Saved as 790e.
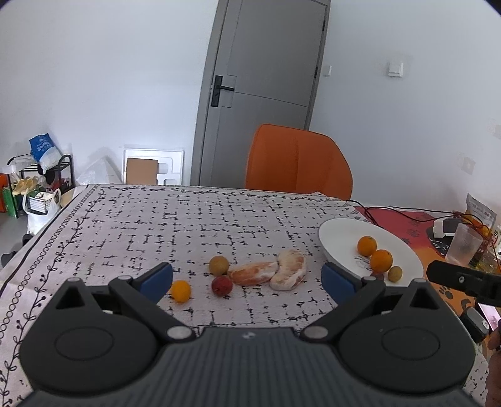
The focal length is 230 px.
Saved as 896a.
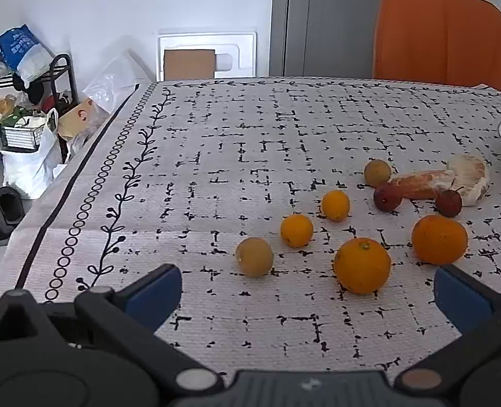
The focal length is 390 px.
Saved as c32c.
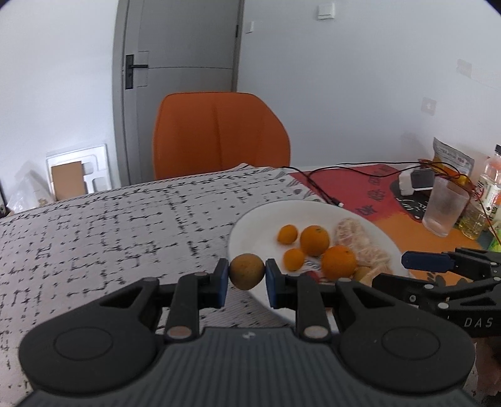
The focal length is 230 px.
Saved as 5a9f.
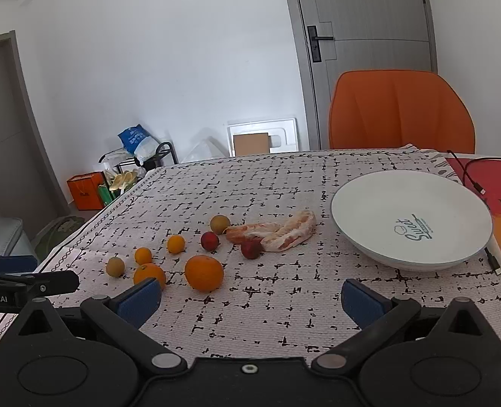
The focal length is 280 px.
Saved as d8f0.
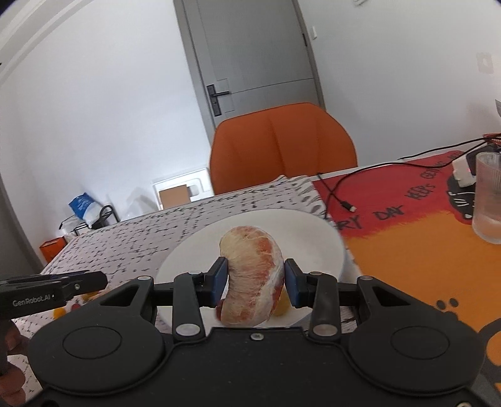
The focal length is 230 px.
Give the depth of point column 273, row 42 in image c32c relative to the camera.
Point column 273, row 42 in image c32c sits about 109.4 centimetres away.

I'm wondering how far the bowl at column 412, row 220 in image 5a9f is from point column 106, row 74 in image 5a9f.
~231.2 centimetres

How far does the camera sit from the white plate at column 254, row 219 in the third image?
Somewhere near 28.0 centimetres.

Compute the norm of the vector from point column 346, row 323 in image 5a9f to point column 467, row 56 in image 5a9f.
About 142.6 centimetres apart.

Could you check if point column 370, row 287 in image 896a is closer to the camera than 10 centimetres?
no

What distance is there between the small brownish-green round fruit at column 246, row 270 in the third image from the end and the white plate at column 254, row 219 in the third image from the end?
Roughly 14.9 centimetres in a straight line.

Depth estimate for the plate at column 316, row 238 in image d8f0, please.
About 25.1 centimetres from the camera.

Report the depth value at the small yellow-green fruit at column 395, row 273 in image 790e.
That's 31.2 centimetres.

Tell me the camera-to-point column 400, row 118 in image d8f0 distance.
I'd say 75.9 centimetres.

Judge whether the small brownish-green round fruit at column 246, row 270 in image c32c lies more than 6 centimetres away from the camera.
yes

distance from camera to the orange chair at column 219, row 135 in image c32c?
72.7 centimetres, roughly.

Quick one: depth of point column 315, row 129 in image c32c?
Somewhere near 102.5 centimetres.

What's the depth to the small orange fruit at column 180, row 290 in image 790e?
Approximately 24.0 centimetres.

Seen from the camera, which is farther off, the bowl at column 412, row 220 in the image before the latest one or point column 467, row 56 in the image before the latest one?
My answer is point column 467, row 56 in the image before the latest one.

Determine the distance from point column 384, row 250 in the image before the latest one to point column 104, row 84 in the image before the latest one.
The distance is about 233.4 centimetres.

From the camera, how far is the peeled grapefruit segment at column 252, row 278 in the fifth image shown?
11.9 centimetres.

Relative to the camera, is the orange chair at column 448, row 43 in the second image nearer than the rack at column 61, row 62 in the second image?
yes

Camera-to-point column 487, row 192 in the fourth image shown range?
About 34.9 centimetres from the camera.

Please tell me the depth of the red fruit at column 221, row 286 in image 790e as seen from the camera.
It's 25.7 centimetres away.

